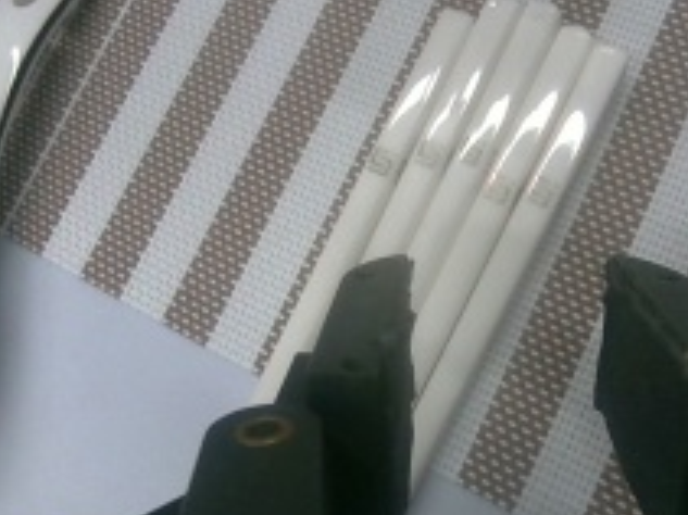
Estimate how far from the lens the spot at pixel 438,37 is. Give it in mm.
139

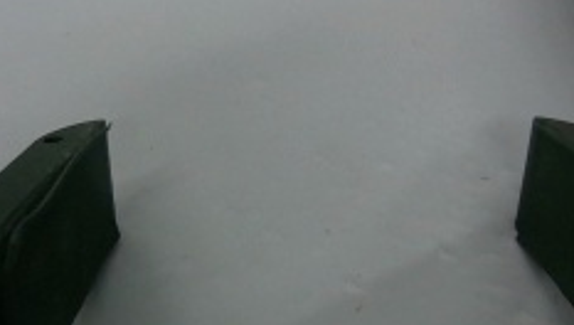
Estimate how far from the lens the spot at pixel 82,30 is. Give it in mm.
125

